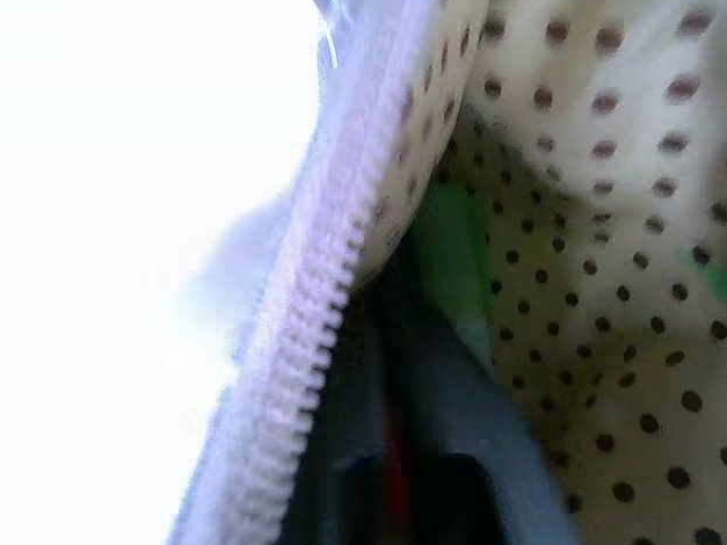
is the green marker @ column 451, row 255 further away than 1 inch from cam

Yep.

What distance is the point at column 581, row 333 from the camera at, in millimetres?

95 millimetres.

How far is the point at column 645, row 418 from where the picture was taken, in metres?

0.079 metres.

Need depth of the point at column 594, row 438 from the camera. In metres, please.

0.082 metres.

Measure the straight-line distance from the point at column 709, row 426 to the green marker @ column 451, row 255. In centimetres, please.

5.0 centimetres.

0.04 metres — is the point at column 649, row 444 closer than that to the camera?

Nope.

